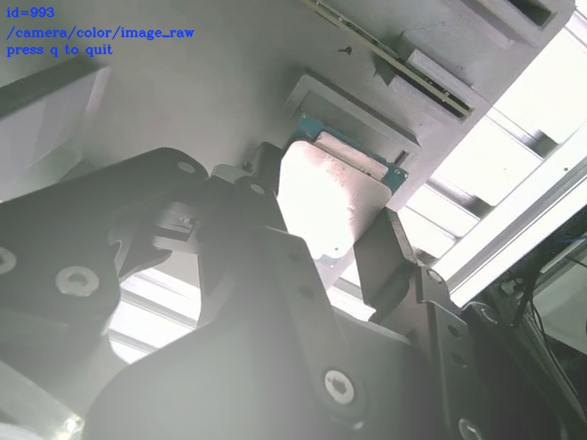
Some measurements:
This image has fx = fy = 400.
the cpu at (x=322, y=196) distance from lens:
5.7 in
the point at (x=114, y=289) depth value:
2.7 in
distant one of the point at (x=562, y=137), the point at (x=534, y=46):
The point at (x=562, y=137)
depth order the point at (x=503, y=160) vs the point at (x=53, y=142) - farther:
The point at (x=503, y=160)
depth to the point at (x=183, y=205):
4.1 in
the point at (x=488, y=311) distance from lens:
4.4 in
